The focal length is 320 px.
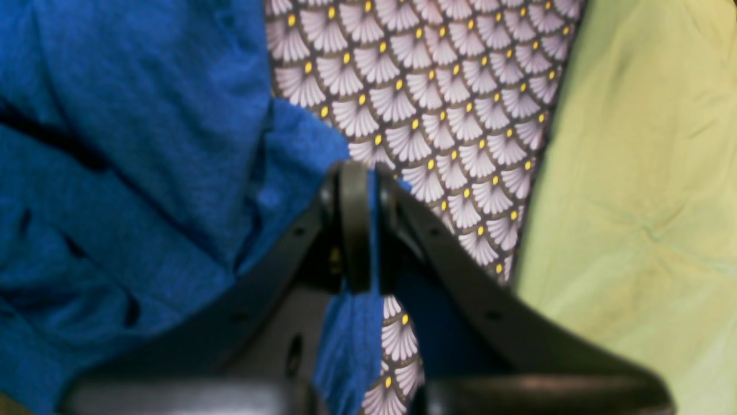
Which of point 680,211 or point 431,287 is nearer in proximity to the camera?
point 431,287

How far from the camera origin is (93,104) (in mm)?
149

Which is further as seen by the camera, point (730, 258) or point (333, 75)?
point (730, 258)

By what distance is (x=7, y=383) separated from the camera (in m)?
0.138

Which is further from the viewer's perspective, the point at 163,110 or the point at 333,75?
the point at 333,75

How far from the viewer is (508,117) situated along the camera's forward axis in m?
0.239

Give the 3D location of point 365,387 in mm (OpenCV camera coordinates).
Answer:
(-2, 105, 185)

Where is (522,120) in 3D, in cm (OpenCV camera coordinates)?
(11.8, -6.7, 24.2)

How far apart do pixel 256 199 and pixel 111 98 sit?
0.082m

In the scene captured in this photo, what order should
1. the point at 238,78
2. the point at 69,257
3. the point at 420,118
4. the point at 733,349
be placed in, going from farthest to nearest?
the point at 733,349
the point at 420,118
the point at 238,78
the point at 69,257

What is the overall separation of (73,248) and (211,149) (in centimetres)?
7.7

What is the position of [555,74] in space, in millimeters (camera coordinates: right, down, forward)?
(152, -109, 256)

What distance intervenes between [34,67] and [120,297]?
0.377 ft

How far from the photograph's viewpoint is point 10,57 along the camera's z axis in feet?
0.468

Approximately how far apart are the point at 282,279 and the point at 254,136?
4.93 inches

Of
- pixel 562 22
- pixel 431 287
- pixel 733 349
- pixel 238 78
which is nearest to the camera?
pixel 431 287

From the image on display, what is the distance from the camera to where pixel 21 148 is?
147 millimetres

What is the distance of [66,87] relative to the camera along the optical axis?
14.5 centimetres

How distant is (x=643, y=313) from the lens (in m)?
0.272

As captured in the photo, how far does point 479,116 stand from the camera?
231mm

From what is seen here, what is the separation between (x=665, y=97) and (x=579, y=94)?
0.383 ft

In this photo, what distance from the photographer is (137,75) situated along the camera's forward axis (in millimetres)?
155

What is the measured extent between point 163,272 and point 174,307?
0.76 inches
